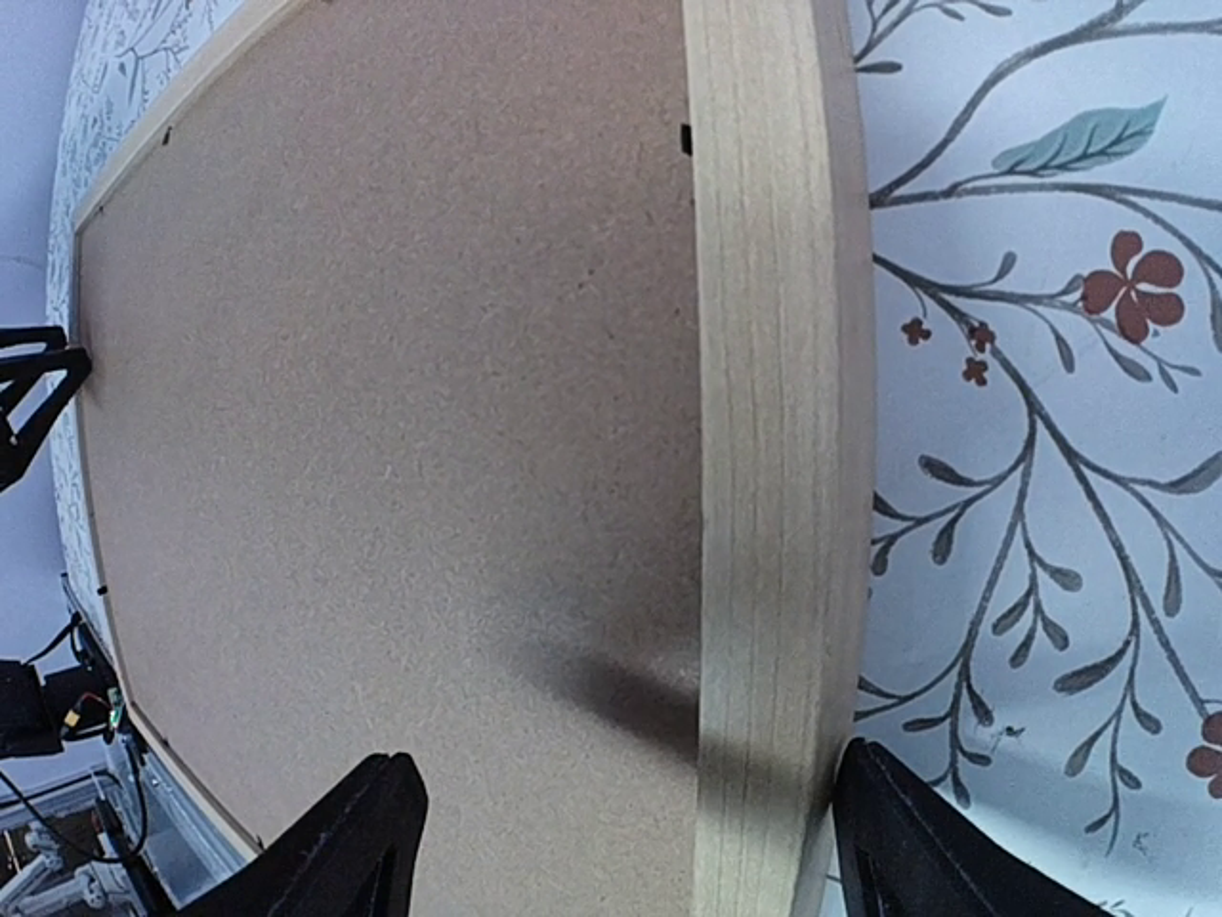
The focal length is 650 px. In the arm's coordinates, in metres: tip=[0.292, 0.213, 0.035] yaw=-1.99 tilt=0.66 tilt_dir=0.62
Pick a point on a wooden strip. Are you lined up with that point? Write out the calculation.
Wooden strip: at (783, 218)
Going straight down, the gripper lands at: (685, 731)
Error right in the picture ≈ 0.022 m
Error up in the picture ≈ 0.083 m
Picture right, in the arm's axes = (cos(yaw), sin(yaw)) = (cos(-1.99), sin(-1.99)) = (-0.407, -0.913)
Picture up, in the arm's axes = (-sin(yaw), cos(yaw)) = (0.913, -0.407)
Move = error right × picture right + error up × picture up = 0.022 × (-0.407, -0.913) + 0.083 × (0.913, -0.407) = (0.067, -0.054) m
Goal = tip + move = (0.292, 0.213) + (0.067, -0.054) = (0.359, 0.159) m
Distance to move = √(0.067² + (-0.054)²) = 0.086 m
Lined up (within 0.02 m)? 0.086 ≥ 0.02, so no
